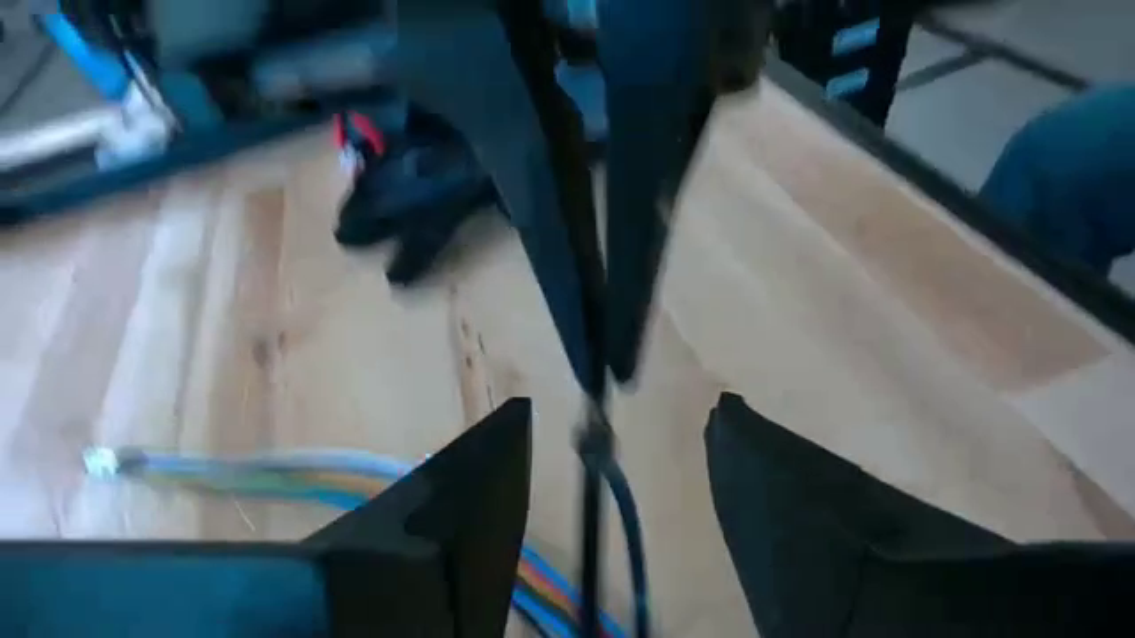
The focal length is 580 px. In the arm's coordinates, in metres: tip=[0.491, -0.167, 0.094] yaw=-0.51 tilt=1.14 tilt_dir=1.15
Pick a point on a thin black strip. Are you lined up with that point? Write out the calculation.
Thin black strip: at (1070, 277)
Spot straight below the gripper: (663, 600)
Gap right in the image ≈ 0.174 m
Gap up in the image ≈ 0.110 m
Image right, in the arm's axes = (cos(yaw), sin(yaw)) = (cos(-0.51), sin(-0.51)) = (0.873, -0.488)
Image up, in the arm's axes = (-sin(yaw), cos(yaw)) = (0.488, 0.873)
Move = gap right * image right + gap up * image up = 0.174 * (0.873, -0.488) + 0.110 * (0.488, 0.873) = (0.206, 0.011) m
New position = tip + move = (0.491, -0.167) + (0.206, 0.011) = (0.697, -0.156) m
Distance to move = sqrt(0.206^2 + 0.011^2) = 0.206 m
Lined up (within 0.02 m)? 0.206 >= 0.02, so no
